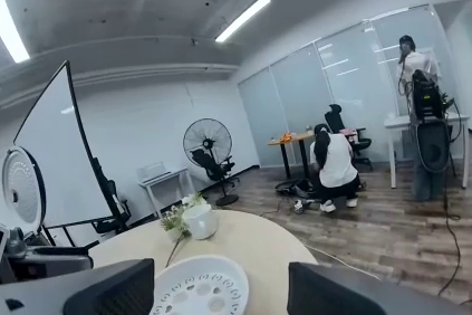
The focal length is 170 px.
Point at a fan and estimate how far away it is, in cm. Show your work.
Position in the image: (208, 134)
Opposite edges: (183, 141), (231, 141)
Apparent span = 231 - 183 = 48 px
True span: about 77.0 cm
Distance = focal length * true span / apparent span = 170 * 77.0 / 48 = 272.7 cm
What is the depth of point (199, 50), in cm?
339.7
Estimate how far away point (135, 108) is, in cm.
293.5
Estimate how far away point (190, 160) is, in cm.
354.2
